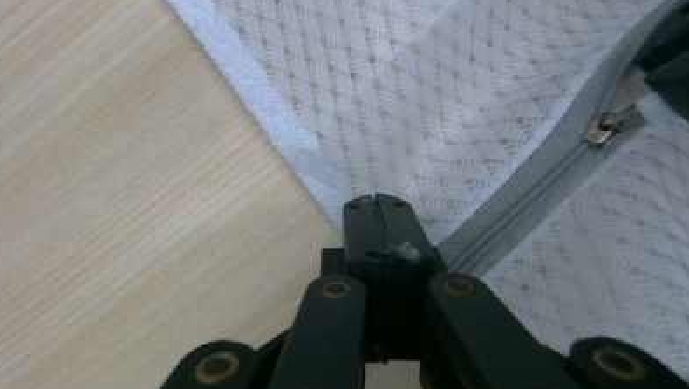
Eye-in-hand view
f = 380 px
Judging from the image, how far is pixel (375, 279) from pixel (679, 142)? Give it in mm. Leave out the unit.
113
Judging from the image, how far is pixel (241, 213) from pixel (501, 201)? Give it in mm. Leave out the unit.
82
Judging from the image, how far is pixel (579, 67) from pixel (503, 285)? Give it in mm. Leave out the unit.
74
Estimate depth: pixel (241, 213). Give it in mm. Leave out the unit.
120
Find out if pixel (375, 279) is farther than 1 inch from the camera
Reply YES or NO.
YES
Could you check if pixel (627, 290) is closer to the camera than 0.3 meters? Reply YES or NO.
YES
